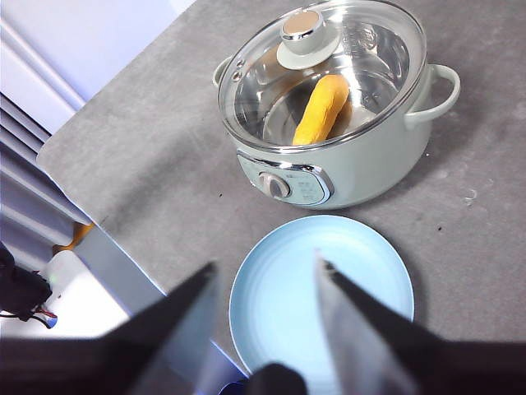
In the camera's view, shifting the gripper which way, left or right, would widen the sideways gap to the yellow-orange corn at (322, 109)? Left
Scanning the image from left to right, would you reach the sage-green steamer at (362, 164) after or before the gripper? After
